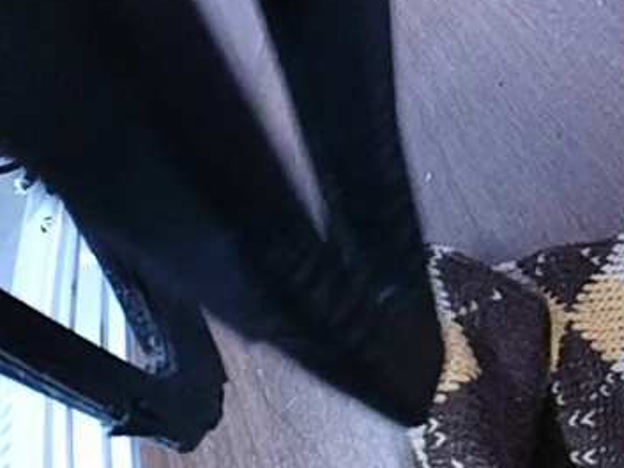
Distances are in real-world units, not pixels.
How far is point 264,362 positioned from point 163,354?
5.9 centimetres

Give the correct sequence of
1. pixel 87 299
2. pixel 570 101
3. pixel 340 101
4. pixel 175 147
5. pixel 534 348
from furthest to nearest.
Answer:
1. pixel 87 299
2. pixel 570 101
3. pixel 534 348
4. pixel 340 101
5. pixel 175 147

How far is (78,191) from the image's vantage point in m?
0.044

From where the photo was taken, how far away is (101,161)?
4.3cm

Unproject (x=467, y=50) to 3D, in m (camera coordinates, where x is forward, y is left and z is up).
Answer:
(0.153, -0.041, 0.050)

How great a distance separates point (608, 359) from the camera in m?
0.087

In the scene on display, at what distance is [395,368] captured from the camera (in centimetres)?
6.7

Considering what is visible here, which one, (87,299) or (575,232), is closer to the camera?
(575,232)

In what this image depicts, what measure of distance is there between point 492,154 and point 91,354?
0.095 meters

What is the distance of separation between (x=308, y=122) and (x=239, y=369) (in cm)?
10.4

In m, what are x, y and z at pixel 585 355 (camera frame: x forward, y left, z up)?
(0.090, -0.045, -0.020)

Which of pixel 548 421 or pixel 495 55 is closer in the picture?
pixel 548 421

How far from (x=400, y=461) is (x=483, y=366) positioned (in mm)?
36

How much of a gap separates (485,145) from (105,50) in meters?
0.112

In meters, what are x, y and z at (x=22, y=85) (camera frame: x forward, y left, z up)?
(0.037, 0.020, 0.010)

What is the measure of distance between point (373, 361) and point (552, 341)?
1.82 inches

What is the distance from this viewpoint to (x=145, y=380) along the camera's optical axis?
9.4cm

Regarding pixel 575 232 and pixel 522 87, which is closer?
pixel 575 232

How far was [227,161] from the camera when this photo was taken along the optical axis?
0.151 feet

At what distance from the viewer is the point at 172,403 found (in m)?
0.097

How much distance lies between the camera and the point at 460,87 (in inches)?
5.86

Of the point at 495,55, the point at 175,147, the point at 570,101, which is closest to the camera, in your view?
the point at 175,147

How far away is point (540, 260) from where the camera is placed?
0.105 m
